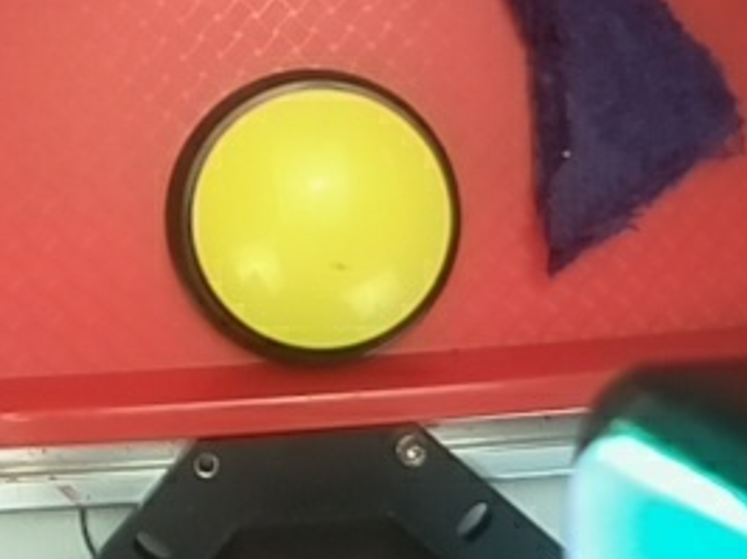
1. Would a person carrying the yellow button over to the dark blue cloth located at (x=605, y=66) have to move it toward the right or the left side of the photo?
right
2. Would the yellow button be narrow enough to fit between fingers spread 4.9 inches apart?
Yep.
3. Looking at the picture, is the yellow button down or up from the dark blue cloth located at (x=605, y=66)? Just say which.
down
